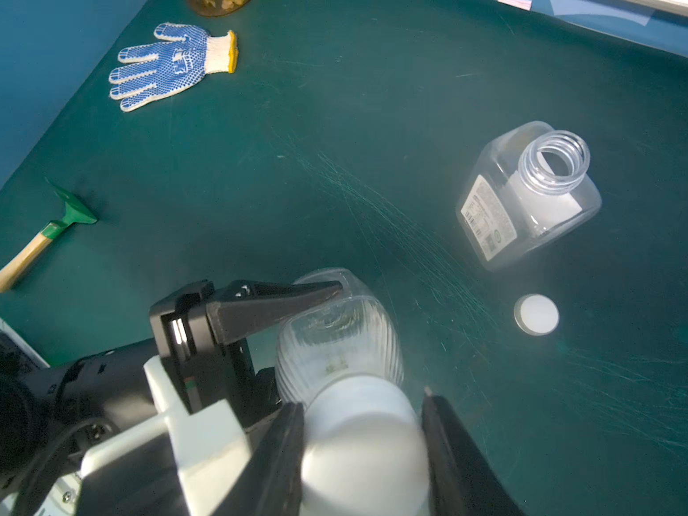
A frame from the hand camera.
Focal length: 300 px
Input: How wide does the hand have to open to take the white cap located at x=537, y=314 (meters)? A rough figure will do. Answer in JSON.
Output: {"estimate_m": 0.04}
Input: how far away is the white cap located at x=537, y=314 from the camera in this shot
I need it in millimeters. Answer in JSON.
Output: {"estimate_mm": 313}
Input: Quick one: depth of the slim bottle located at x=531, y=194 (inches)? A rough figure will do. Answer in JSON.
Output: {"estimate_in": 8}
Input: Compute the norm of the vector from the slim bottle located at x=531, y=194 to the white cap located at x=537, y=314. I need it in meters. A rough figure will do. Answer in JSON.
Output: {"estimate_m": 0.16}
